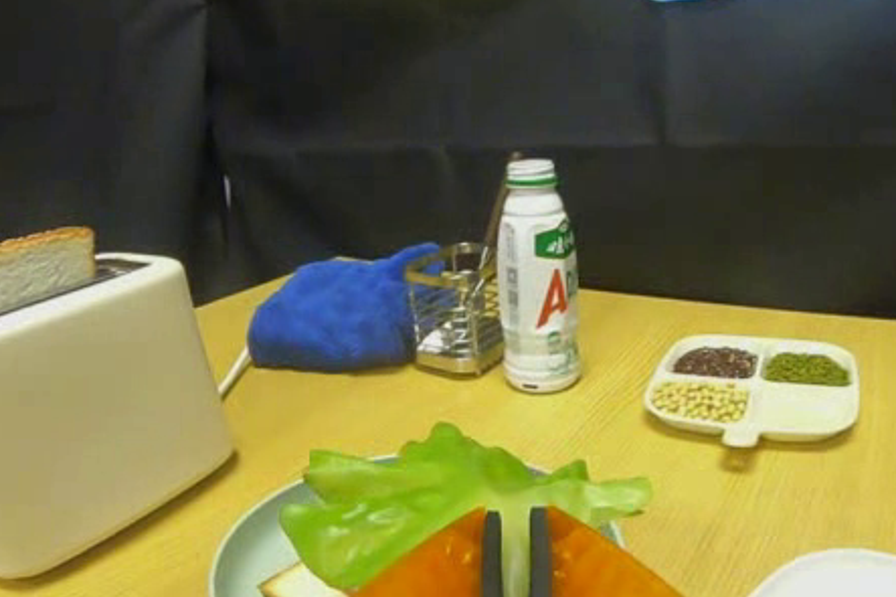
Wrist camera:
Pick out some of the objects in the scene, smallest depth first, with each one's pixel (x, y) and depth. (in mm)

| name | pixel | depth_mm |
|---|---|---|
| white divided sauce dish | [775, 411] | 440 |
| white bottle | [536, 251] | 497 |
| metal wire basket | [452, 292] | 566 |
| blue cloth | [326, 314] | 581 |

